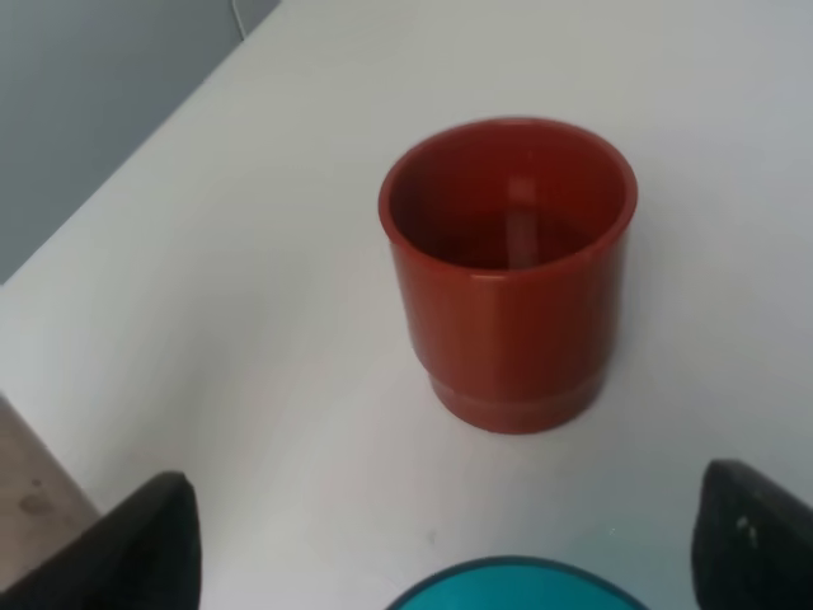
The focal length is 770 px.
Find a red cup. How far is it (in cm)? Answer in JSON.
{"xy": [506, 212], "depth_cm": 30.2}
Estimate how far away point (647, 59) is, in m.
0.456
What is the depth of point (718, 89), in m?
0.424
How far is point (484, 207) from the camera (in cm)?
30.0
